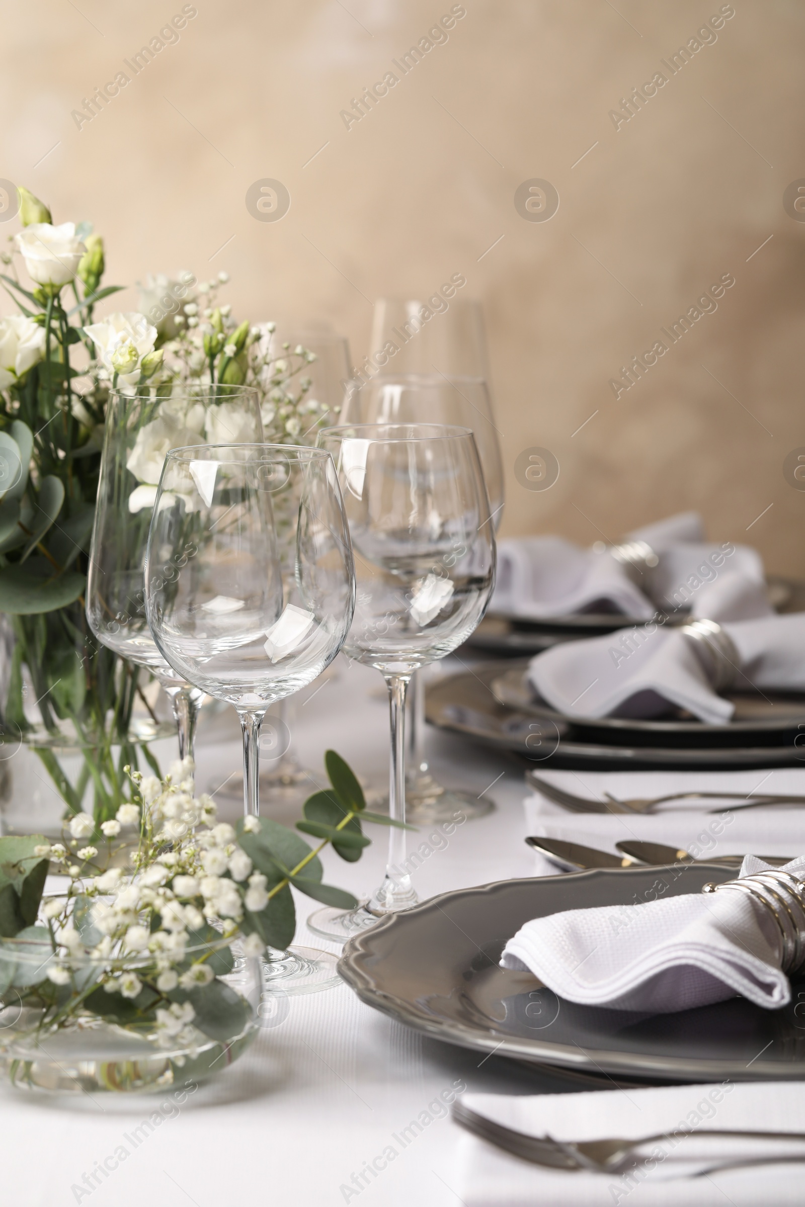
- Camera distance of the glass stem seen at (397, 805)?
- 0.771 m.
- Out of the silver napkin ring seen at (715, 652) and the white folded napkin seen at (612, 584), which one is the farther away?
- The white folded napkin.
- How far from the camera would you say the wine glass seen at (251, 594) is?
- 0.688 m.
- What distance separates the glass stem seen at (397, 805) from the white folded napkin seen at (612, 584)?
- 0.556 m.
